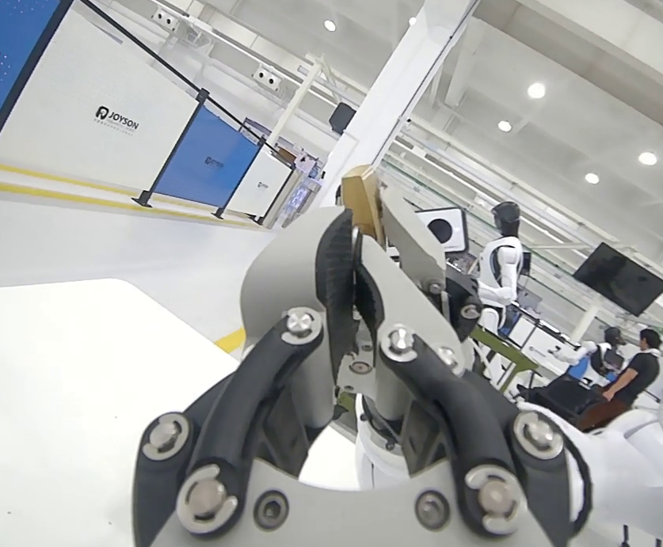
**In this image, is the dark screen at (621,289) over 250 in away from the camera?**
No

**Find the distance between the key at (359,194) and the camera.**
169 mm

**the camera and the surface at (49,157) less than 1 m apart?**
No

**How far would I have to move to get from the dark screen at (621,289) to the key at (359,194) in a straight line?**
3985 mm

